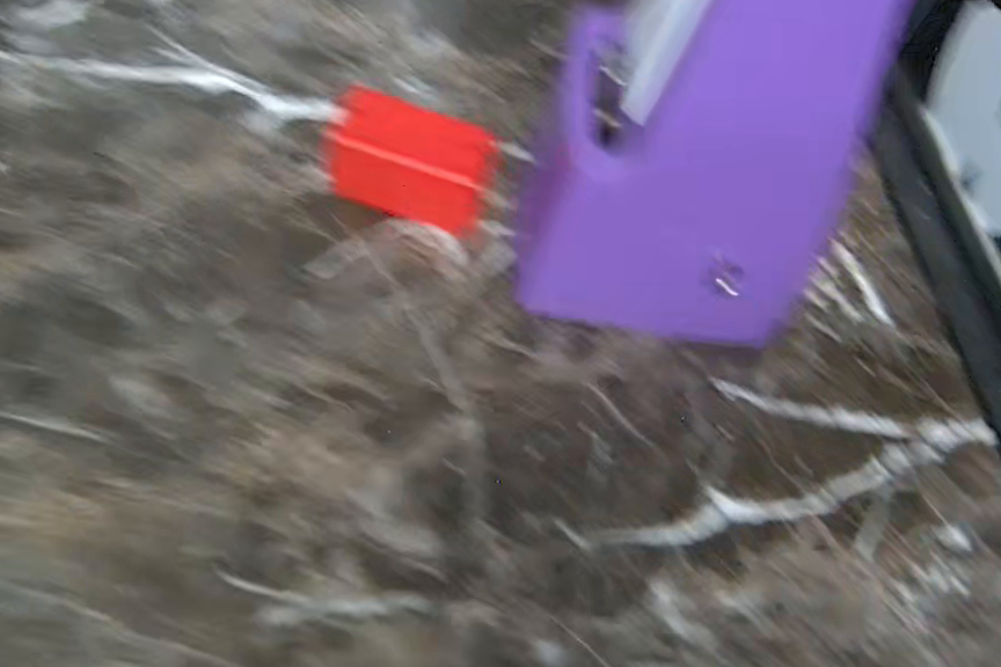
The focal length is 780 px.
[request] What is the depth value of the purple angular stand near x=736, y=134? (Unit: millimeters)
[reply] The range from the camera to the purple angular stand near x=736, y=134 is 239 millimeters.
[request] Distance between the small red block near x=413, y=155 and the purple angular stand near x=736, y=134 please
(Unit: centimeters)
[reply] The estimated distance from the purple angular stand near x=736, y=134 to the small red block near x=413, y=155 is 11.7 centimeters.
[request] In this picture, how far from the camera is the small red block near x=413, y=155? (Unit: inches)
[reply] The estimated depth of the small red block near x=413, y=155 from the camera is 11.3 inches.
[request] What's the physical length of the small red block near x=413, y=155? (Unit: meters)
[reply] The span of the small red block near x=413, y=155 along its longest direction is 0.063 meters.
